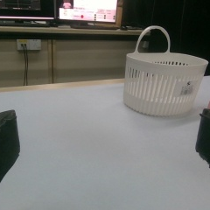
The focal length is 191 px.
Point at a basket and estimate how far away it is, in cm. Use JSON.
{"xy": [160, 87], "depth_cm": 33.0}
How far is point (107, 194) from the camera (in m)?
0.197
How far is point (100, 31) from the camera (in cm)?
148.2
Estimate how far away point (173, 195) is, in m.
0.199
